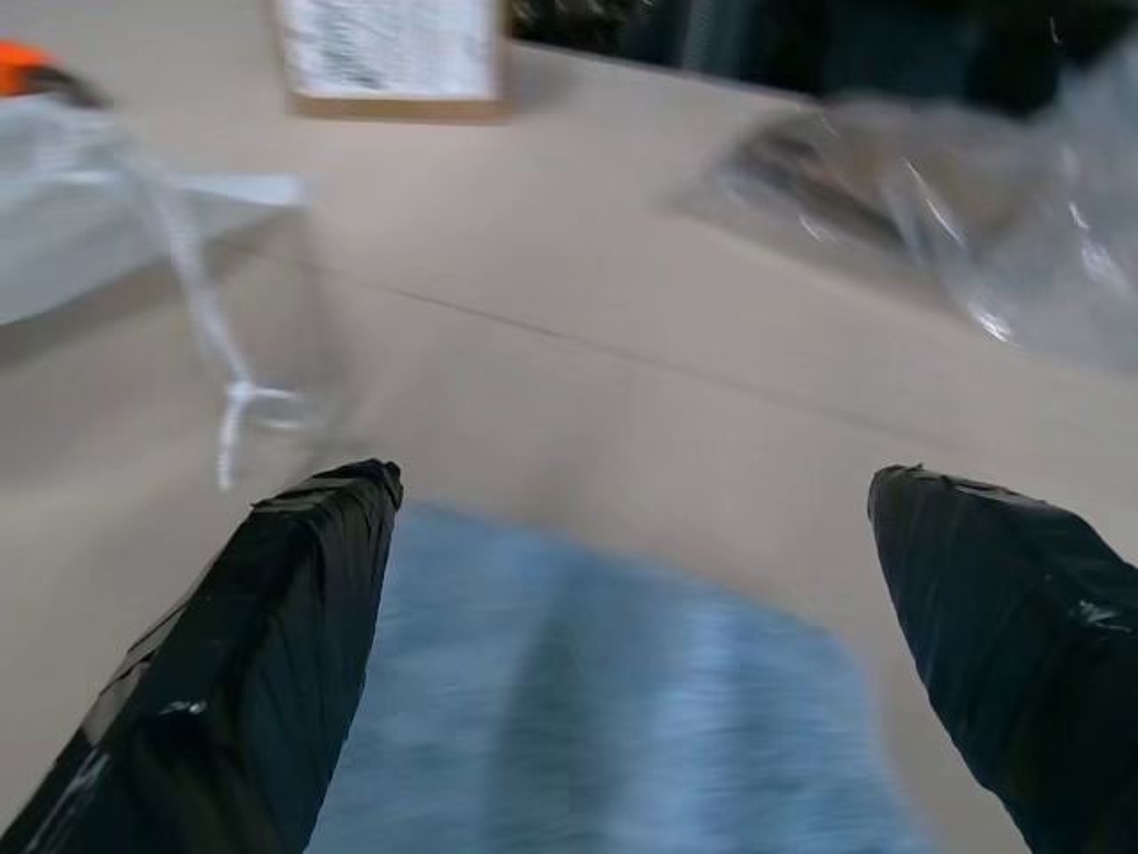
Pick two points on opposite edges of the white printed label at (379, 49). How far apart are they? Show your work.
True size ≈ 12.8 cm
Opposite edges: (287, 49), (495, 49)
Size in pixels = 495 - 287 = 208 px
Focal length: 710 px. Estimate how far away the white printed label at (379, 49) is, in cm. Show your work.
Distance = focal length * true size / size in pixels = 710 * 12.8 / 208 = 43.7 cm
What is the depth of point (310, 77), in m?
0.438
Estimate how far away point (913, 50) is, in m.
0.876
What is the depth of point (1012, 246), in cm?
35.9
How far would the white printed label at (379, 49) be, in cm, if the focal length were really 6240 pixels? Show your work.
Distance = focal length * true size / size in pixels = 6240 * 12.8 / 208 = 384.0 cm
